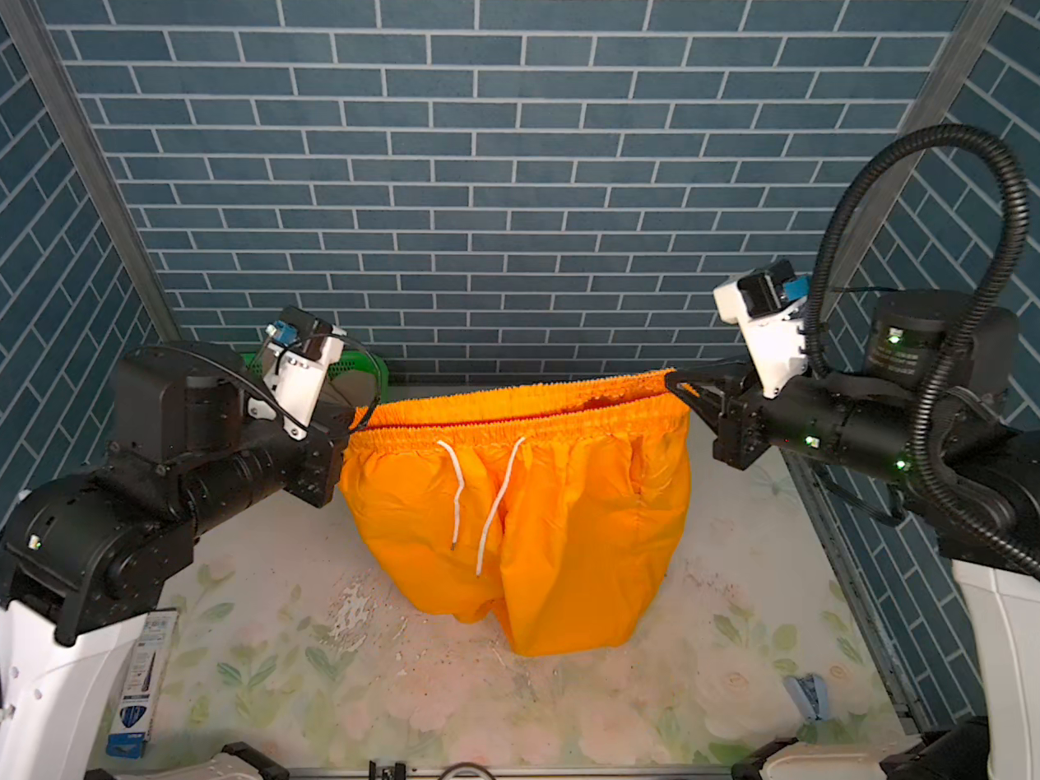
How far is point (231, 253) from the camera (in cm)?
105.5
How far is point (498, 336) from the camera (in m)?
1.198
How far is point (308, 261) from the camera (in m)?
1.063
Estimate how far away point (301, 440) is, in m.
0.470
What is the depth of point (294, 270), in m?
1.082
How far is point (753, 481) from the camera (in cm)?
110.3
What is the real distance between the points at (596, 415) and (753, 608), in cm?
57.2
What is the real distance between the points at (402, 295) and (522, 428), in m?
0.631
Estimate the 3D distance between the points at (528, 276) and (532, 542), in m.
0.576
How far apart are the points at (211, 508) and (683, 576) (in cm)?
79.6
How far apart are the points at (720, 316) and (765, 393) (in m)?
0.067
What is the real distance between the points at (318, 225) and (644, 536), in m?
0.718
